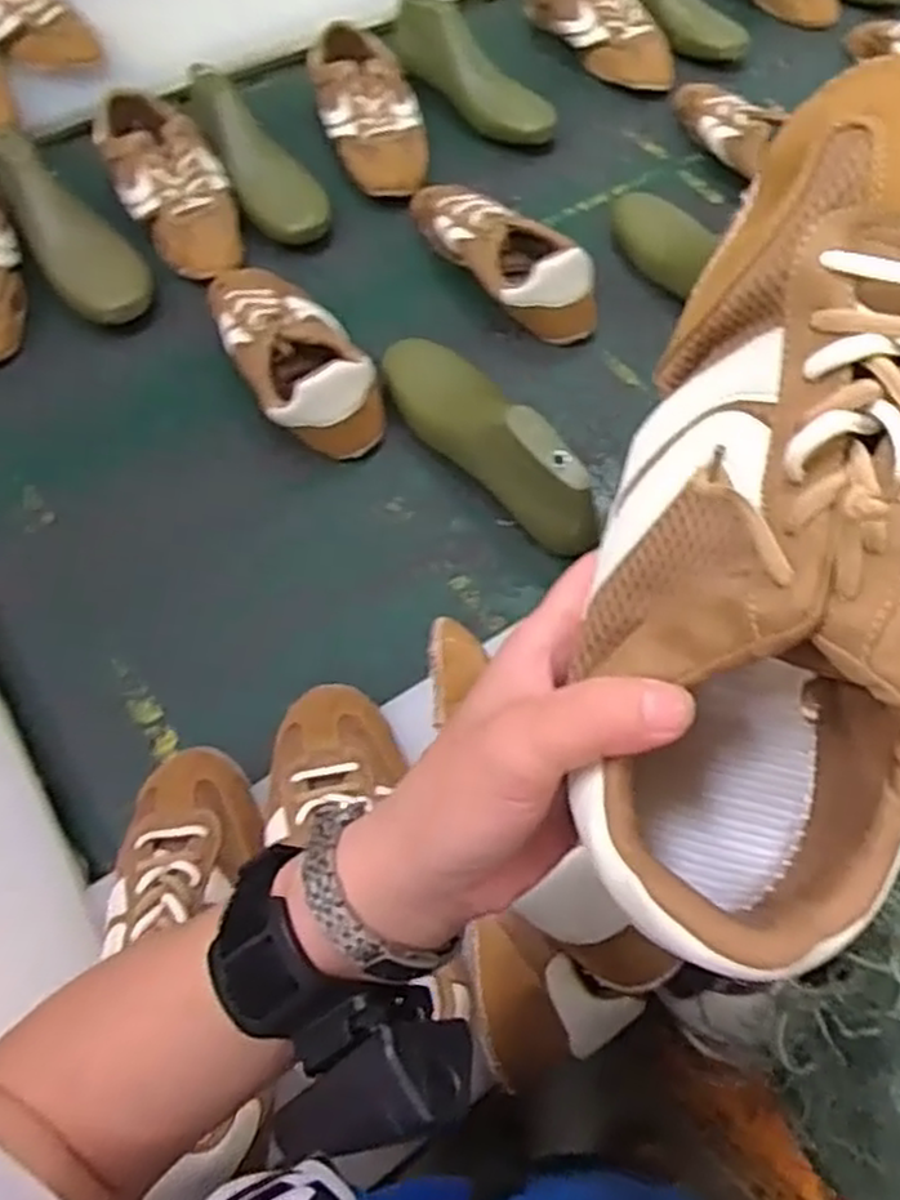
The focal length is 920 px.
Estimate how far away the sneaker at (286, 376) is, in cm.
86.9
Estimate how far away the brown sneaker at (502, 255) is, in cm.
95.2
